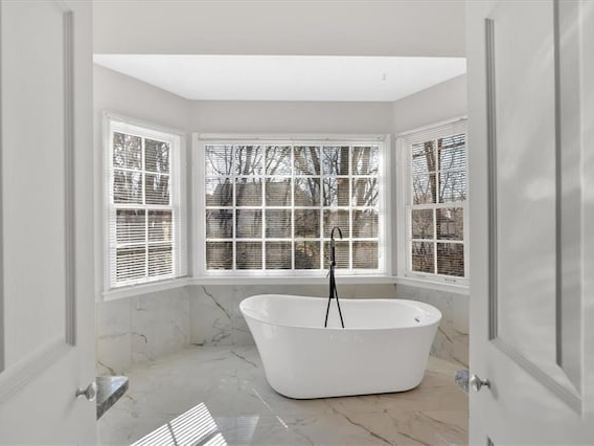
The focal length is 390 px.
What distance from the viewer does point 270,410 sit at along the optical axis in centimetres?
260

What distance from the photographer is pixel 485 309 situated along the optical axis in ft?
2.78

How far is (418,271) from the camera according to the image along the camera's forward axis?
3766 mm

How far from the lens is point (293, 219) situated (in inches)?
158

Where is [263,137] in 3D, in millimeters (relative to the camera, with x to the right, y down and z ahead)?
(-347, -875, 3965)

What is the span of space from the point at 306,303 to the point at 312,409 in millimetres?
1144

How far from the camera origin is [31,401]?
665mm

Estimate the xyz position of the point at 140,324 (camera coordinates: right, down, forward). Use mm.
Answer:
(-1379, 892, 3432)

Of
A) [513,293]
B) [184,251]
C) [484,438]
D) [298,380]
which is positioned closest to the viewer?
[513,293]

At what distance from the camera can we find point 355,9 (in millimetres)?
2809

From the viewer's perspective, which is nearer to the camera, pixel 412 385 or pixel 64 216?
pixel 64 216

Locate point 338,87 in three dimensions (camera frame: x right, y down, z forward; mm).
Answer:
(381, -1244, 3532)

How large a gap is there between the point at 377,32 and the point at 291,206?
182cm

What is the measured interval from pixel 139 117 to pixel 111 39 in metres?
0.75

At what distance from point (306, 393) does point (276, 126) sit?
2551mm

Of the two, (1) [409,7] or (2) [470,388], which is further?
(1) [409,7]

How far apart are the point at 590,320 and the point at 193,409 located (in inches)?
106

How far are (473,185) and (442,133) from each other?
2.86 meters

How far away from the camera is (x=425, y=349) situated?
9.37 ft

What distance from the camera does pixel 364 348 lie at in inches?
106

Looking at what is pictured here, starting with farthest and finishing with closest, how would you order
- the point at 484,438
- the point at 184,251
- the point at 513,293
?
the point at 184,251, the point at 484,438, the point at 513,293

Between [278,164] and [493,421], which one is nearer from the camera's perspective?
[493,421]

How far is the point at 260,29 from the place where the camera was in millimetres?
2846
